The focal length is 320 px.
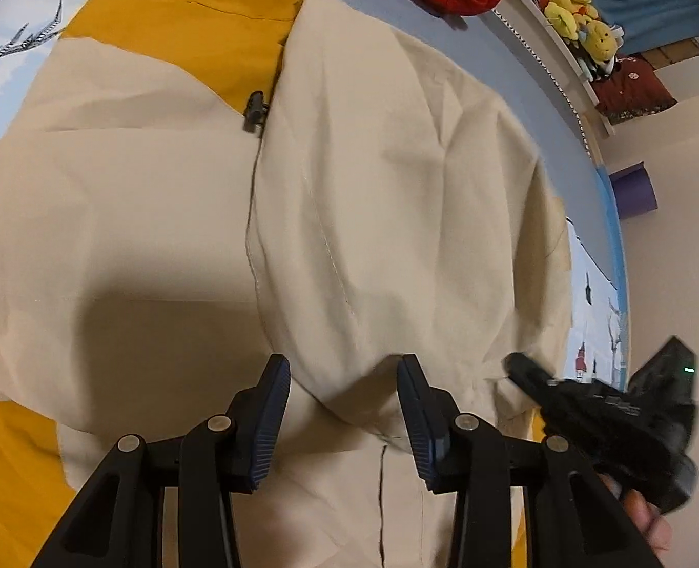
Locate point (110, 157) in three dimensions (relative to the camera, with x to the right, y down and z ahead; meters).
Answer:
(-0.112, -0.060, 0.108)

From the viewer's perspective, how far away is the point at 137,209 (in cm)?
12.2

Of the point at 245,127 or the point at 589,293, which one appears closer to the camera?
the point at 245,127

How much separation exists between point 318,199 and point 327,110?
52mm

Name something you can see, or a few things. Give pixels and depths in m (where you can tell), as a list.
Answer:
- bedsheet (4,41)
- beige jacket (152,221): 0.128 m
- small black cord toggle (255,110)

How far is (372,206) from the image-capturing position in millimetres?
158

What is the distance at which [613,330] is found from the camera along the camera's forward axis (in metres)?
0.640

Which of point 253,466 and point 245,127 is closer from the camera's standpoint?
point 253,466

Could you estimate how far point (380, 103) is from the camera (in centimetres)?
16.2

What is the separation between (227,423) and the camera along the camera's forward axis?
0.246 feet

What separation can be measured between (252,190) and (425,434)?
14.3cm

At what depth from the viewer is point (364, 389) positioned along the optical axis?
16.1cm

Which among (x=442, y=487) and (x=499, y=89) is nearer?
(x=442, y=487)

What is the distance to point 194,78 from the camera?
5.00 inches

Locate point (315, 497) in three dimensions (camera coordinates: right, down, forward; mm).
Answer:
(-20, 126, 156)

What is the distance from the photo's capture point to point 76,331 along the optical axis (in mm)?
100

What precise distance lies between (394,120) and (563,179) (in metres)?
0.591

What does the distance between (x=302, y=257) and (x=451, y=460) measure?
0.110 m
